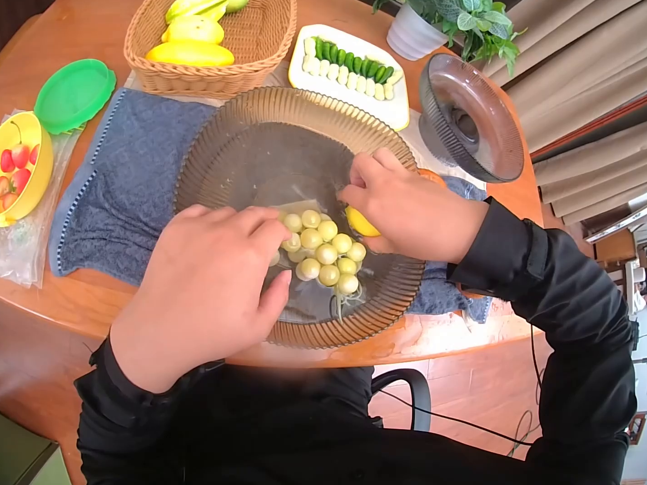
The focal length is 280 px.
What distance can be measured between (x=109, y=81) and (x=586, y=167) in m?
2.44

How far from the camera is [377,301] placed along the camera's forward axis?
0.29 metres

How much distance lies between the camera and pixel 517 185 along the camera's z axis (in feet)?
1.89

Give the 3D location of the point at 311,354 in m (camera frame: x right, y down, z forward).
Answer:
(-0.014, 0.132, 0.312)

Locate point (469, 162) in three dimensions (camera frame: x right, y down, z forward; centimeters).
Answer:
(20.9, -11.3, 35.1)

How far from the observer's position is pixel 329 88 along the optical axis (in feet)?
1.24

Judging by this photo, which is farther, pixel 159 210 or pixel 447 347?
pixel 447 347

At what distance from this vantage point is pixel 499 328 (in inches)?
17.76

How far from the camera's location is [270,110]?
295mm

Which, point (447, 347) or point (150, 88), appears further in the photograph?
point (447, 347)

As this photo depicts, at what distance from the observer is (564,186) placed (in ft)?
5.19

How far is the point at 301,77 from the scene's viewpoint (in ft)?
1.17

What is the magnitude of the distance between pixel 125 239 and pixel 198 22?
0.29 m

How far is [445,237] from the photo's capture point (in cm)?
21.9

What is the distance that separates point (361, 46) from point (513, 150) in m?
0.34

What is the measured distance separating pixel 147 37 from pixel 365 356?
523 mm

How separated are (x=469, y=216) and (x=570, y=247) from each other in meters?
0.12

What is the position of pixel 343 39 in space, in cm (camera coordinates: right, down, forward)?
(3.4, -35.4, 39.5)

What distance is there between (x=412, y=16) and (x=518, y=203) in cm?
49.2

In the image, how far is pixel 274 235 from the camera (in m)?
0.21
